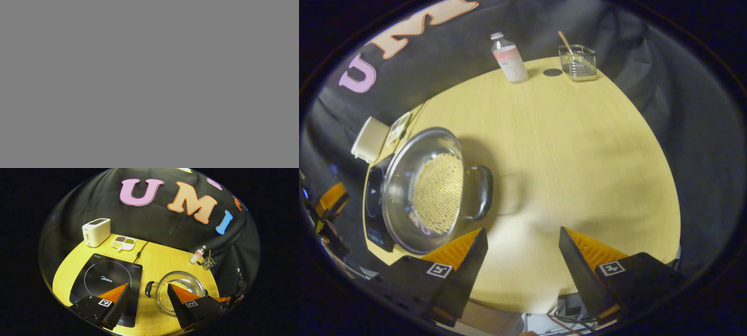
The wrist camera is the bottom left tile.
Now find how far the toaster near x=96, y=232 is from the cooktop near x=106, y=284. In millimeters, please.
351 mm.

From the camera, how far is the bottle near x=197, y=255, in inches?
18.6 in.

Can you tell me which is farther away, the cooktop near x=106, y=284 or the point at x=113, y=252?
The point at x=113, y=252.

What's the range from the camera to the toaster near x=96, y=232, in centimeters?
34.7 cm.

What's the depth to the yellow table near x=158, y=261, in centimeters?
45.5 cm.

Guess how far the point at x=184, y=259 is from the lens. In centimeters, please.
53.9 cm.

